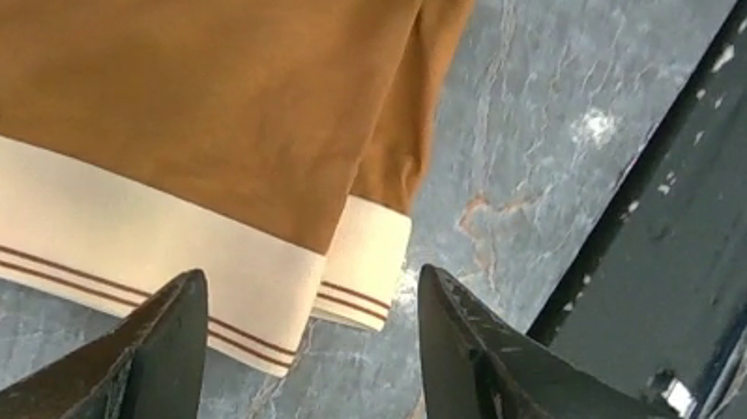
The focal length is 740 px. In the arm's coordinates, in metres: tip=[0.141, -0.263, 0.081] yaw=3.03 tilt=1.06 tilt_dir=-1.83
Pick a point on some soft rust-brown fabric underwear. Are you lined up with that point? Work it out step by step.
Soft rust-brown fabric underwear: at (128, 55)
Going straight down, the gripper lands at: (262, 296)
Gap right in the picture ≈ -0.039 m
Gap up in the picture ≈ 0.067 m
Picture right, in the arm's axes = (cos(yaw), sin(yaw)) = (cos(3.03), sin(3.03)) = (-0.994, 0.111)
Picture up, in the arm's axes = (-sin(yaw), cos(yaw)) = (-0.111, -0.994)
Move = gap right × picture right + gap up × picture up = -0.039 × (-0.994, 0.111) + 0.067 × (-0.111, -0.994) = (0.031, -0.071) m
New position = tip + move = (0.141, -0.263) + (0.031, -0.071) = (0.172, -0.334) m
Length of the move = √(0.031² + (-0.071)²) = 0.077 m
Lined up (within 0.02 m)? 0.077 ≥ 0.02, so no
